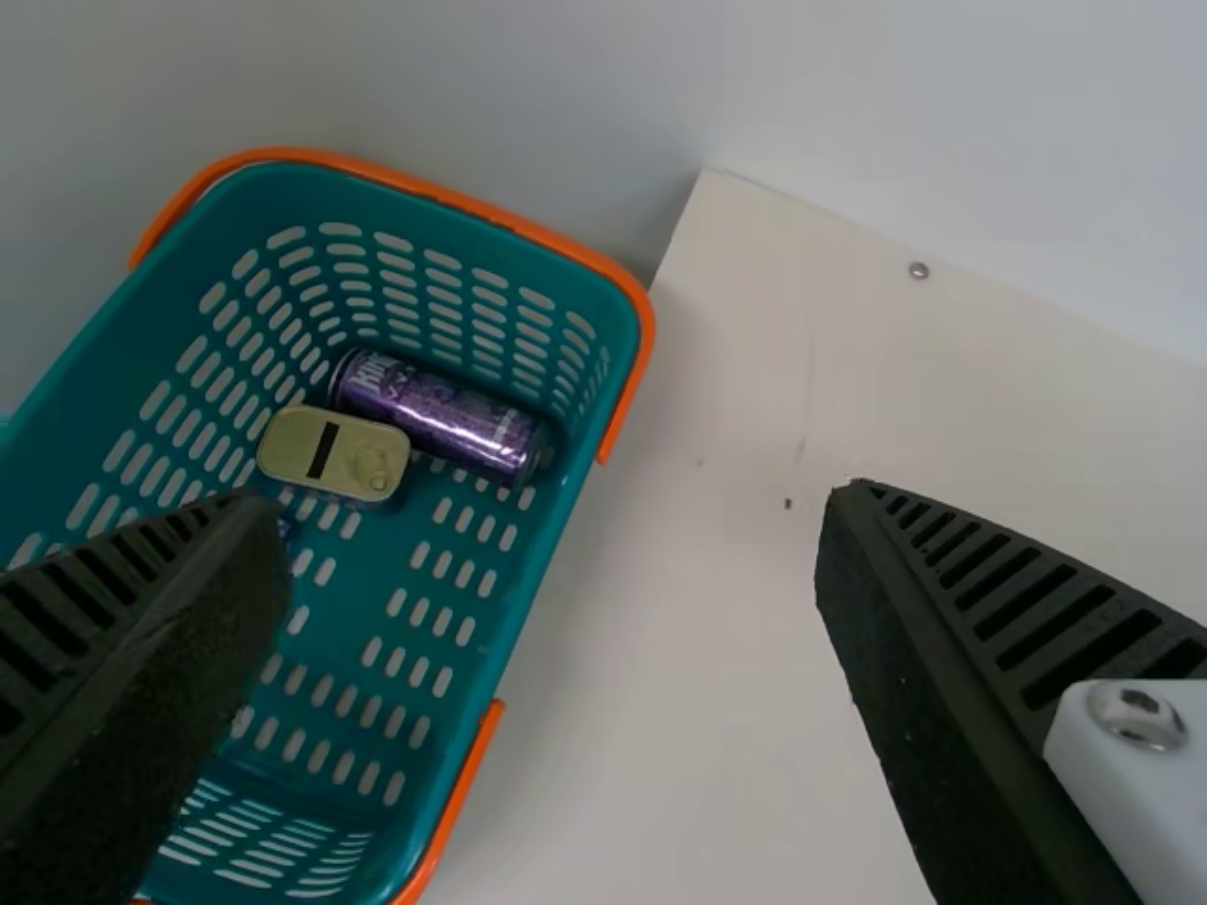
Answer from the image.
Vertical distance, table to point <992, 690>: 332 millimetres
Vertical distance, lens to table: 403 millimetres
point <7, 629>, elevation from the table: 314 millimetres
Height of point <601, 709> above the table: 0 millimetres
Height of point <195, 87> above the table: 0 millimetres
